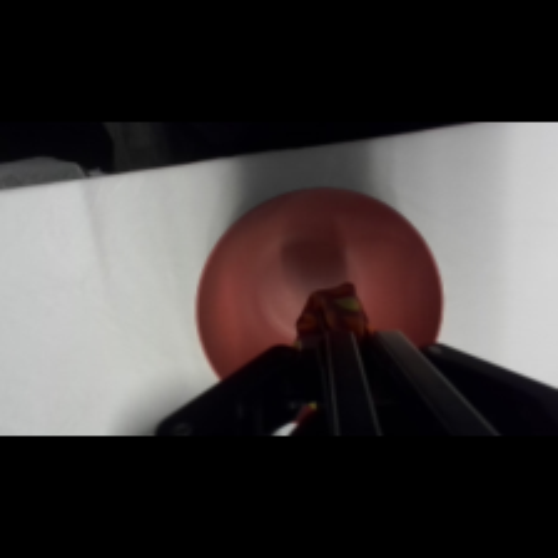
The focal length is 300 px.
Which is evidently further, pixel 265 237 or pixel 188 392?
pixel 188 392

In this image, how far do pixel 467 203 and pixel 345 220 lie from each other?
0.368 ft

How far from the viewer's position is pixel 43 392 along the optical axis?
0.948 feet

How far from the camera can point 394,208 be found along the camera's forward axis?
0.849 ft

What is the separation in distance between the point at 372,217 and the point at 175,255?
0.167 meters

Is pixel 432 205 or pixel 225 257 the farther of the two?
pixel 432 205

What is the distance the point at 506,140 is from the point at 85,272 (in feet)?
1.234

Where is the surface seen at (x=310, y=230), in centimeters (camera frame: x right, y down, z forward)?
(2.5, -4.4, 25.5)

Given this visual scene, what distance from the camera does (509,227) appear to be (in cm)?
26.3

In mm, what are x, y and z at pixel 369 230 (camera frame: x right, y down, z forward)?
(71, -41, 238)

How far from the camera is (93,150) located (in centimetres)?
90.4

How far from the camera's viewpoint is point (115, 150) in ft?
3.482

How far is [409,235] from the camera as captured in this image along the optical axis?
209 mm

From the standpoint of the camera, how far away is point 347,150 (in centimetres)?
25.0

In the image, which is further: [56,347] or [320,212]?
[56,347]

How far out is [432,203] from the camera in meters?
0.259

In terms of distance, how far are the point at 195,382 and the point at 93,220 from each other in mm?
171

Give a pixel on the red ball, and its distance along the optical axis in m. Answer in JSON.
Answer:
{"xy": [335, 300], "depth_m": 0.143}
